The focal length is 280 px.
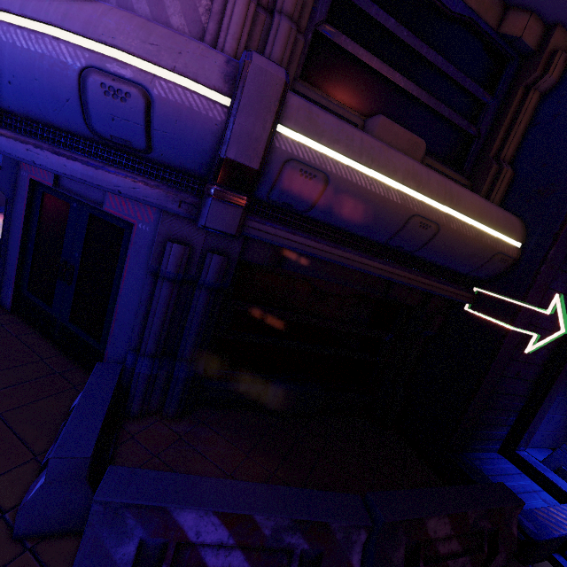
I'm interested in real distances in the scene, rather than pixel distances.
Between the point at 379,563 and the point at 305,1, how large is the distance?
20.8 ft

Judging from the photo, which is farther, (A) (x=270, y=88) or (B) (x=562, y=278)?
(B) (x=562, y=278)

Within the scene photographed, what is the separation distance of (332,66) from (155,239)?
353 cm

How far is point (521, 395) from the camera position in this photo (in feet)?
18.8

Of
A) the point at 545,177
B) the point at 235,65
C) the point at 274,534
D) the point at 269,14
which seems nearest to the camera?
the point at 274,534

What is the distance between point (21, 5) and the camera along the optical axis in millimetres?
2506

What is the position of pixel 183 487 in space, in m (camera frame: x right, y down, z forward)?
(-0.87, 1.78, 2.47)

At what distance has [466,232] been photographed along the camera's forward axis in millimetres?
4211

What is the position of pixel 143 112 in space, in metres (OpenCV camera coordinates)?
(-1.31, -1.60, 2.65)

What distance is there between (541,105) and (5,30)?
24.5 ft

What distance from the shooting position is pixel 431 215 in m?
3.91

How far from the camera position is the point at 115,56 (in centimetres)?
254

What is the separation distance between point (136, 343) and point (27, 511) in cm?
198

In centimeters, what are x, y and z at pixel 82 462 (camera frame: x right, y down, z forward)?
(-173, 154, 245)

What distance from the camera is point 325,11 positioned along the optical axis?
378 centimetres

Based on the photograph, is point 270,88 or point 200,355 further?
point 200,355

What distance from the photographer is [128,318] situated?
4.11 m

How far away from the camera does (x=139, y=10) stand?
10.8 ft

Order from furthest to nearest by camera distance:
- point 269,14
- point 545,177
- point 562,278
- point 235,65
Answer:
point 562,278, point 545,177, point 269,14, point 235,65

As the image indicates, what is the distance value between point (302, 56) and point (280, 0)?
65 centimetres

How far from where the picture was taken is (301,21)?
11.6ft

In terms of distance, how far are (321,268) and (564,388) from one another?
22.2ft

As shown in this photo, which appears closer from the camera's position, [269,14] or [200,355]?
[269,14]
